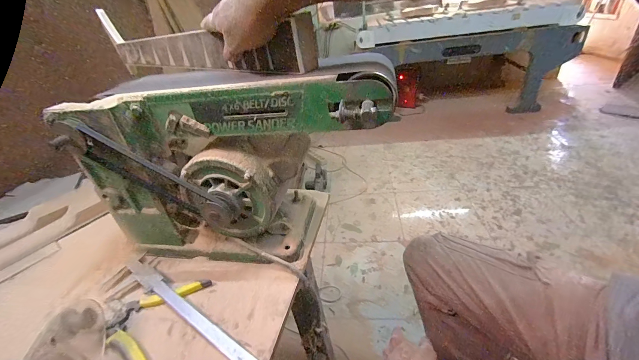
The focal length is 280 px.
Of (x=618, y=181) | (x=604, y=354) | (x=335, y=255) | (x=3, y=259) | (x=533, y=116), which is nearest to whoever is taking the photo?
(x=604, y=354)

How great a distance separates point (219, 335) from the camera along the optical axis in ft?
1.129

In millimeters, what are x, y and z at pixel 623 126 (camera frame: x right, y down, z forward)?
(2084, -369, 1900)

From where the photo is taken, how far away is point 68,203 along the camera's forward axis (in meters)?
0.607

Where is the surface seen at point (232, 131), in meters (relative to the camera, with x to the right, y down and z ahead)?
(-0.109, -0.061, 0.347)

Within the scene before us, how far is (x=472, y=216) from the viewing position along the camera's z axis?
1.436 metres

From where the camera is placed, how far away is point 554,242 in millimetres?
1226

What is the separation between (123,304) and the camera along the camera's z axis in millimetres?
401

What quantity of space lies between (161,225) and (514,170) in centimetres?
193.9

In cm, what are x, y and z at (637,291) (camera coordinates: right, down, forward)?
(44.6, 15.6, 38.9)

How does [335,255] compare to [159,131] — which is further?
[335,255]

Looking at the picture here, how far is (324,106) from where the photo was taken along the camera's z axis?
308mm

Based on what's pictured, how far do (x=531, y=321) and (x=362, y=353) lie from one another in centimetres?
66.9

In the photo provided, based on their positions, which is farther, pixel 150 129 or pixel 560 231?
pixel 560 231

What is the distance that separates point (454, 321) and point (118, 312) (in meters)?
0.599

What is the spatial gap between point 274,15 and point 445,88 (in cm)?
255.3

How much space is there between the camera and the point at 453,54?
2171 mm

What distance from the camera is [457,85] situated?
2397mm

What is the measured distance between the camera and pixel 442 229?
1402mm

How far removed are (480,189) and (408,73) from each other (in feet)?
4.088

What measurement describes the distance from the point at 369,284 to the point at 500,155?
1.362 m

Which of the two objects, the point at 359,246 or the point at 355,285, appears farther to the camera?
the point at 359,246

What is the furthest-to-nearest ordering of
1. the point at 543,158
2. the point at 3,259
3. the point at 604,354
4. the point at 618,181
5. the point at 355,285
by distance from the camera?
the point at 543,158 → the point at 618,181 → the point at 355,285 → the point at 3,259 → the point at 604,354
